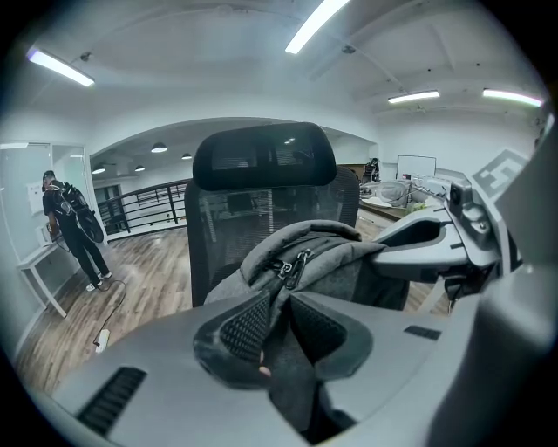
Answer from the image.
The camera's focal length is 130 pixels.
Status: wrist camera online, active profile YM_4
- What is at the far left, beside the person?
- It is a white table with slim legs.
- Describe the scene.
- A wide fisheye view shows a bright office-like room with white walls, a wood-look floor and ceiling lights. A dark office chair with a grey bag in front of it fills the middle, behind the gripper. On the left, a person stands by a white table, with a dark railing nearby.
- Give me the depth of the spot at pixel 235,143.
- 29.7 centimetres.
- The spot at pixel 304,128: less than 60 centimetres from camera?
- Yes
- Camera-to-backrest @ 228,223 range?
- 37.2 centimetres from the camera.
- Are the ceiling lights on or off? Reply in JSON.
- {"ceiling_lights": "on"}
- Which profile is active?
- Profile YM_4
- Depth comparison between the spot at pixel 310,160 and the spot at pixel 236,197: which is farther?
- The spot at pixel 236,197 is deeper.
